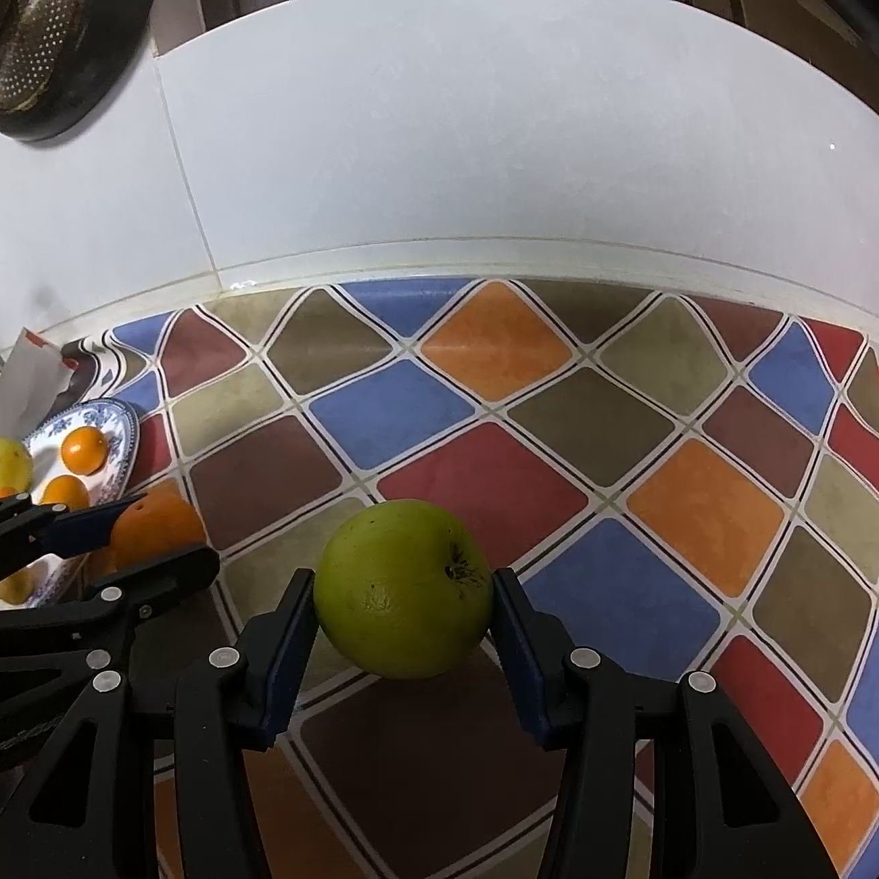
Is the large green fruit at pixel (403, 581) too big across to fit between gripper fingers set to 1.8 cm? (yes/no) Yes
If the robot picked up the blue-and-white plate at pixel (110, 416), which horizontal direction would it need to carry it to reach the large green fruit at pixel (403, 581)? Right
The orange at pixel (84, 453) is staying where it is; to get the large green fruit at pixel (403, 581) there, must it go farther from the camera or closer to it? Farther
Is the large green fruit at pixel (403, 581) found to the left or right of the orange at pixel (84, 453) in this wrist-cam image? Right
Toward the blue-and-white plate at pixel (110, 416) in the image: is the large green fruit at pixel (403, 581) moved up or down? Up
If the large green fruit at pixel (403, 581) stays put, does the blue-and-white plate at pixel (110, 416) need a nudge closer to the camera or farther from the camera to meet it? Closer
